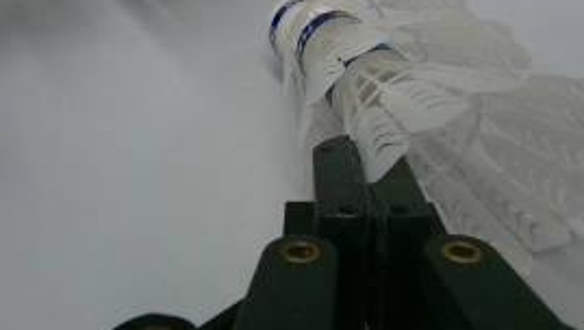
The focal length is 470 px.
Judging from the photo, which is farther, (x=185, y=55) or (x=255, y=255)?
(x=185, y=55)

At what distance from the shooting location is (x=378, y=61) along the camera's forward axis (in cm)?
11.6

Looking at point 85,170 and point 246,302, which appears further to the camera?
point 85,170

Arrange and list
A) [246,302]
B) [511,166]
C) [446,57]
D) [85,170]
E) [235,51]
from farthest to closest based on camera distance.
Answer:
[235,51]
[85,170]
[446,57]
[511,166]
[246,302]

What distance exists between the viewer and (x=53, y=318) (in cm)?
14.8

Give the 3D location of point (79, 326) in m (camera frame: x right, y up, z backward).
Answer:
(-0.063, -0.048, -0.144)

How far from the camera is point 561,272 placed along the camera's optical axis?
0.369 feet

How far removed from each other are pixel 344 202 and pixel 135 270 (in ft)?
0.311

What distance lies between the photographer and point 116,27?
0.256 m

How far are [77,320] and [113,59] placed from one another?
0.446ft

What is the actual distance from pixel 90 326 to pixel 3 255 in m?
0.054

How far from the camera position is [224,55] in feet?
0.693

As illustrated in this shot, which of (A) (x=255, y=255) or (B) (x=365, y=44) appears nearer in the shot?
(B) (x=365, y=44)

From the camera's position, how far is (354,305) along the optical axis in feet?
0.258

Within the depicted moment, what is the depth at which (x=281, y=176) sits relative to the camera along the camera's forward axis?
0.157 metres

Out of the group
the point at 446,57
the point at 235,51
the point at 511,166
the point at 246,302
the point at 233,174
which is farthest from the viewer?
the point at 235,51

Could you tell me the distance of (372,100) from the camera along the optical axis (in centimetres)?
10.4

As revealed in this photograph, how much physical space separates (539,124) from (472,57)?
0.038m

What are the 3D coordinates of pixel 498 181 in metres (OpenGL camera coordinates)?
(0.048, -0.004, -0.108)

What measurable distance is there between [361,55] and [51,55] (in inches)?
7.98

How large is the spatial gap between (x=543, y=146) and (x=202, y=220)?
10.2 centimetres

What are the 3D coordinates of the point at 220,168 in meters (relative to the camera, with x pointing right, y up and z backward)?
(-0.025, -0.001, -0.168)

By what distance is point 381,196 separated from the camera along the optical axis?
0.266ft
